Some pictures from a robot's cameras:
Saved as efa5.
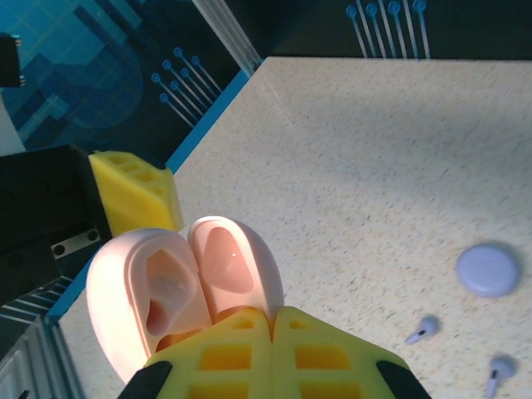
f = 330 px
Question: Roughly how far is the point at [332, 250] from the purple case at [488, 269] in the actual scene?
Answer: Roughly 0.17 metres.

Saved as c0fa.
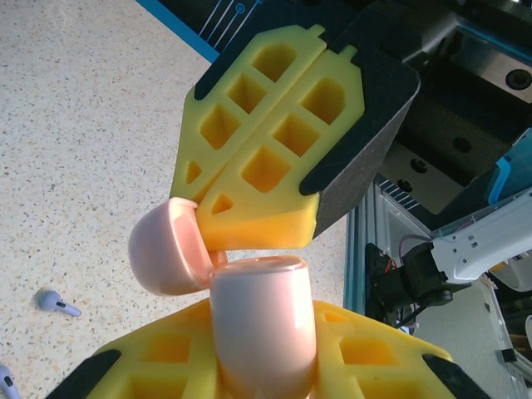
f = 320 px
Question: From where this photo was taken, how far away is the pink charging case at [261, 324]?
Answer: Roughly 0.06 metres.

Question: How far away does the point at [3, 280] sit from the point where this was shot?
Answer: Roughly 0.26 metres.

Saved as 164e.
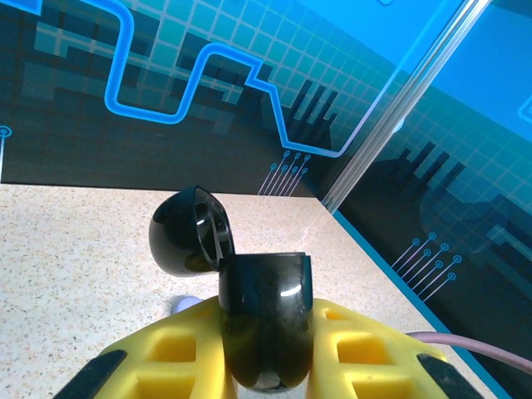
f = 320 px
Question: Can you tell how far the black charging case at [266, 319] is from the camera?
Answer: Roughly 0.06 metres.

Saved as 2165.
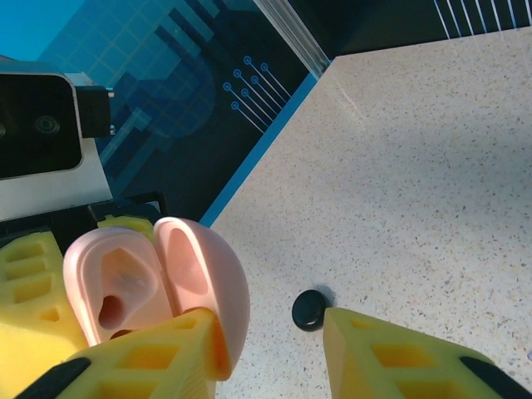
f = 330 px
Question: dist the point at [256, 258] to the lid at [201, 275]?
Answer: Roughly 0.45 metres.

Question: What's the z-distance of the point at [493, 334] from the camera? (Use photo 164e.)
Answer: Roughly 0.68 metres.

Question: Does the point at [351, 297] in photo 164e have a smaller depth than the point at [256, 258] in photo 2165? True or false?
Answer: False.

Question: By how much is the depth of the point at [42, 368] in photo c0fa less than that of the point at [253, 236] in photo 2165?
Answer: 0.31 metres.

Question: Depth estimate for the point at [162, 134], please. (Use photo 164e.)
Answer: Roughly 0.56 metres.

